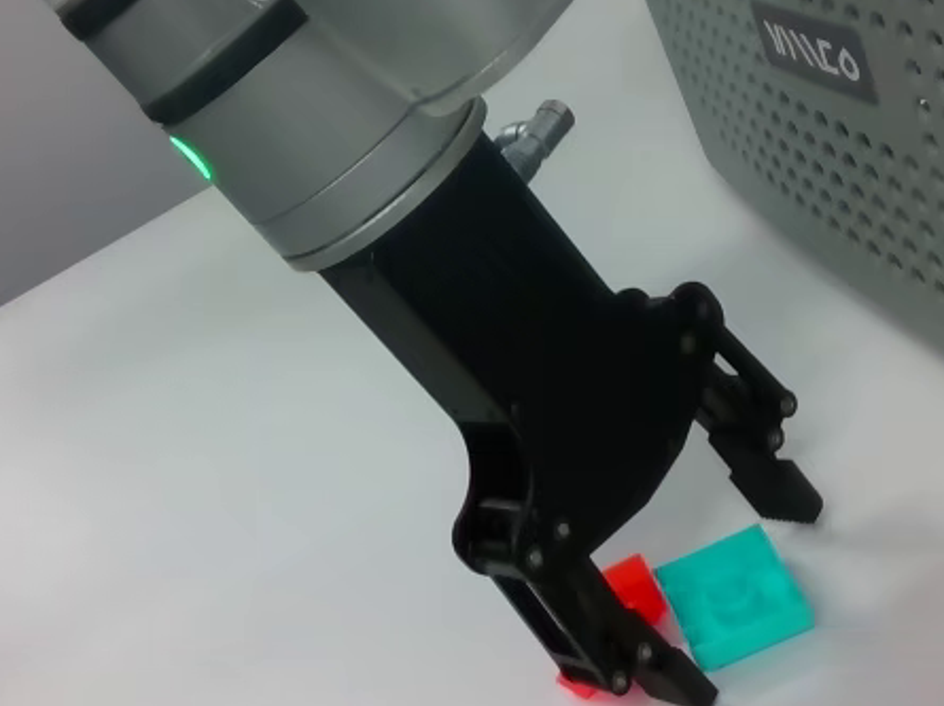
width (the teal block at (741, 594))	3 centimetres
